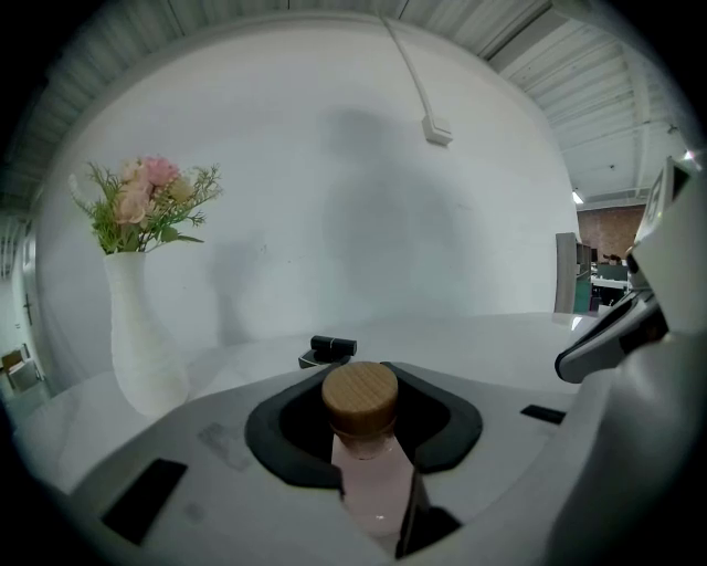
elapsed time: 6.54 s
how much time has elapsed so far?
6.54 s have elapsed.
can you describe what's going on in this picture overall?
it's a wide fisheye view of a pale table against a plain white wall, with a white vase of flowers on the left. a pinkish bottle-like item with a round wooden top sits at the front, between dark gripper parts. off to the right there's some white and black equipment and a glimpse of the room behind.
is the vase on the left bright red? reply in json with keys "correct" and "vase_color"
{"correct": false, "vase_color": "white"}
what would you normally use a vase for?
it's normally used to hold and display flowers.
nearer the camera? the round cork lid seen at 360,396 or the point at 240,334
the round cork lid seen at 360,396
